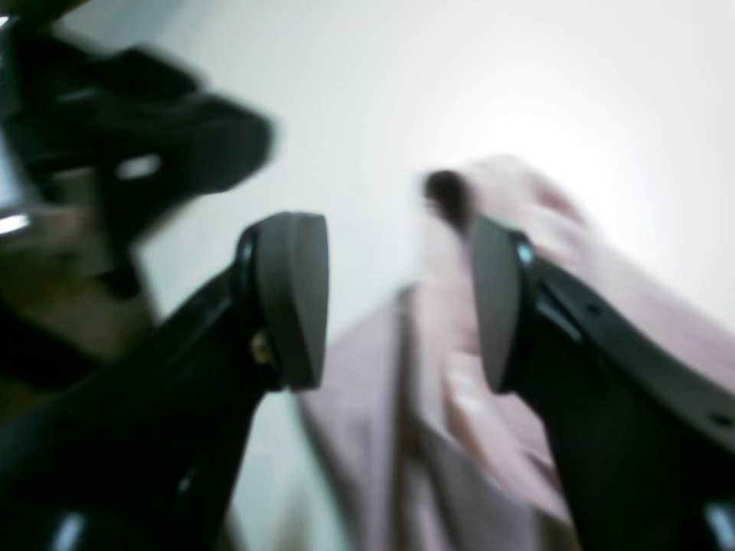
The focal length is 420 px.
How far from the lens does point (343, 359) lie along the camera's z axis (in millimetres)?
221

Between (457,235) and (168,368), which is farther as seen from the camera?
(457,235)

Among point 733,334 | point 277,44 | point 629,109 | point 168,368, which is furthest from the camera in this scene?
point 277,44

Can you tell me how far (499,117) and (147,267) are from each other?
0.777ft

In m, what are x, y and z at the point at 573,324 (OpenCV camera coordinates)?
(0.037, 0.009, 0.072)

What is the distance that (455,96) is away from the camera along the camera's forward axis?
0.894 ft

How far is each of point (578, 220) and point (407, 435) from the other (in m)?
0.144

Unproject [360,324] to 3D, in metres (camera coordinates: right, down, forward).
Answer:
(-0.003, 0.026, 0.226)

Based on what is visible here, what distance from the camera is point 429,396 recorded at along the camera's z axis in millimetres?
202

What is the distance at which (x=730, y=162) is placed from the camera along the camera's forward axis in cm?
21.2

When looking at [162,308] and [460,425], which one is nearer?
[460,425]

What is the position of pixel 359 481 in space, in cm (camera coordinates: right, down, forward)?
(-0.3, 9.6, 19.6)

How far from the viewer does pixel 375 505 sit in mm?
192

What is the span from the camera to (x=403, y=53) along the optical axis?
0.297 m

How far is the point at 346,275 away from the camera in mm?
239

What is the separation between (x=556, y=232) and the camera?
22.0cm

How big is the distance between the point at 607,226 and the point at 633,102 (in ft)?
0.287

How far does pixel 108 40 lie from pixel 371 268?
31.9cm

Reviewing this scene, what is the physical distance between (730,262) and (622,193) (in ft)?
0.200

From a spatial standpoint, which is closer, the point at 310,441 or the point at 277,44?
the point at 310,441

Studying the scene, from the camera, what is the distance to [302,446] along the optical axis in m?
0.209

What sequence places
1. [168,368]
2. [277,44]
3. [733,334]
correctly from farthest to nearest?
[277,44]
[733,334]
[168,368]

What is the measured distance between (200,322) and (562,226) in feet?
0.660
